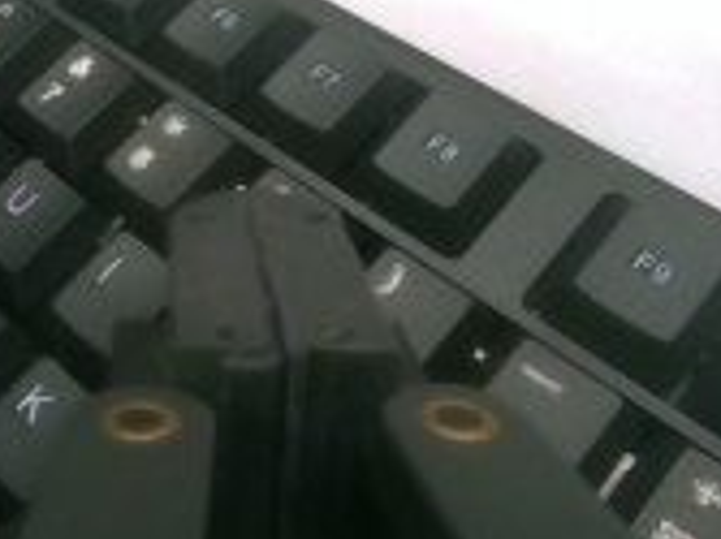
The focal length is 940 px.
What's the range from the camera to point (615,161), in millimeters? Roughly 126 mm from the viewpoint.
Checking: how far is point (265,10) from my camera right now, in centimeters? Its depth is about 13.5 cm.
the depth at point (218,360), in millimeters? The camera is 73 mm from point (218,360).
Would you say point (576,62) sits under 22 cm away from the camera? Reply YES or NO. YES
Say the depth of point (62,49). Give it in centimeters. It's about 13.6 cm away.
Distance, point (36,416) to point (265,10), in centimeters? I'd say 6.6 cm.
